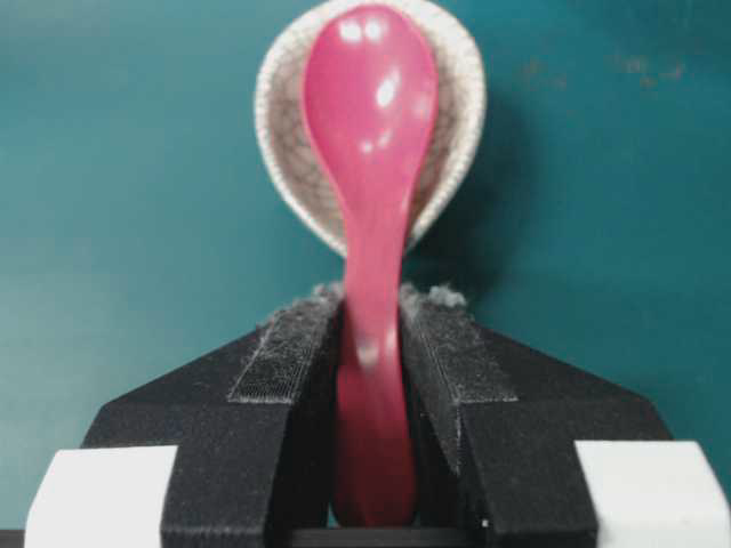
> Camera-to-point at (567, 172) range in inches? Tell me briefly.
About 8.3 inches.
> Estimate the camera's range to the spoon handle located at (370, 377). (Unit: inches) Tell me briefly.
Roughly 5.8 inches.
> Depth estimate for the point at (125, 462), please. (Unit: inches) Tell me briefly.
Estimated at 3.0 inches.
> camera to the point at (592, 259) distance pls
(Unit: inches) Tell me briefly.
Roughly 7.7 inches from the viewpoint.
